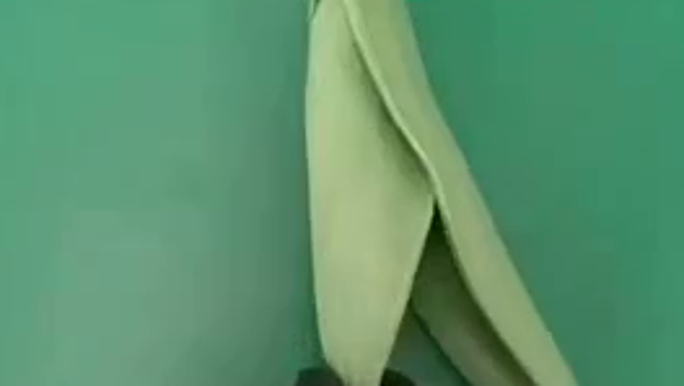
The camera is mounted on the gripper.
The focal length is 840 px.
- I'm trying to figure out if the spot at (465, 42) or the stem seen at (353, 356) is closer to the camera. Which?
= stem seen at (353, 356)
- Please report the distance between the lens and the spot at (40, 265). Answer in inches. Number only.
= 5
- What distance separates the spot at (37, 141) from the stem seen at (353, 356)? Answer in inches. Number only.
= 2
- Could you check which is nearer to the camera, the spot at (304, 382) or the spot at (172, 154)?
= spot at (304, 382)
